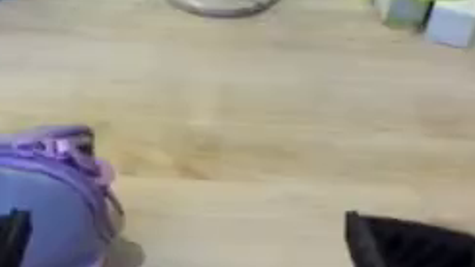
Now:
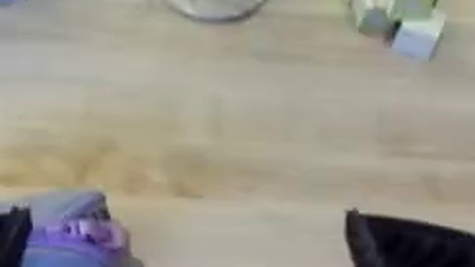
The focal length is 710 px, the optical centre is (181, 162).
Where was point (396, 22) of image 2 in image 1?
[427, 5]
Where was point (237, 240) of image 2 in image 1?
[258, 223]
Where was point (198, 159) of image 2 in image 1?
[207, 141]
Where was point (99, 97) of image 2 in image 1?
[92, 82]
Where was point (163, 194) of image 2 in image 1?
[166, 175]
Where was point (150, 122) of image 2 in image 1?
[150, 105]
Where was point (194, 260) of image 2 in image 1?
[205, 244]
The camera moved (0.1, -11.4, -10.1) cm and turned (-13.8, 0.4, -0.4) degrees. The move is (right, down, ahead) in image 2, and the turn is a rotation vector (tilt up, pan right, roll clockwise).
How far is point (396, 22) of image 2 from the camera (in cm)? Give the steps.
In image 1: (427, 5)
Lens distortion: small
With the camera's turn undone = (427, 5) rotated by (13.8, -0.4, 0.4) degrees = (445, -186)
Shift in y = -186 - 22 = -208 px
Pixels from centre = -186 - 162 = -348 px
Depth = (focal length · move down - pixels from centre · move ahead) / shift = (710 · (-11.4) - (-348) · (-10.1)) / (-208) = (-8094 - 3514.8) / (-208) = -11608.8 / (-208) = 55.8 cm
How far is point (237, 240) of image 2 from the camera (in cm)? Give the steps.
In image 1: (258, 223)
Lens distortion: small
With the camera's turn undone = (258, 223) rotated by (13.8, -0.4, 0.4) degrees = (254, 51)
Shift in y = 51 - 240 = -189 px
Pixels from centre = 51 - 162 = -111 px
Depth = (focal length · move down - pixels from centre · move ahead) / shift = (710 · (-11.4) - (-111) · (-10.1)) / (-189) = (-8094 - 1121.1) / (-189) = -9215.1 / (-189) = 48.8 cm
